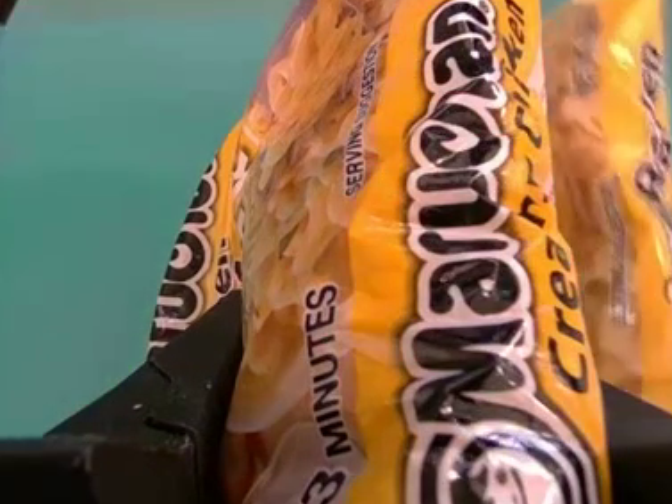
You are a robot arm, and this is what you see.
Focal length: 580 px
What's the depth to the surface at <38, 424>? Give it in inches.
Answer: The surface at <38, 424> sits about 7.5 in away.
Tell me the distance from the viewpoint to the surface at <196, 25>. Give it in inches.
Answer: Close to 10.4 in.
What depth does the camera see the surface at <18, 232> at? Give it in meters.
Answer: Estimated at 0.226 m.
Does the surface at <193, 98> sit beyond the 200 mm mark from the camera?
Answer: yes
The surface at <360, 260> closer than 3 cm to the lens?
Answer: no
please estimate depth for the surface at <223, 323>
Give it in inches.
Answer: 3.5 in.
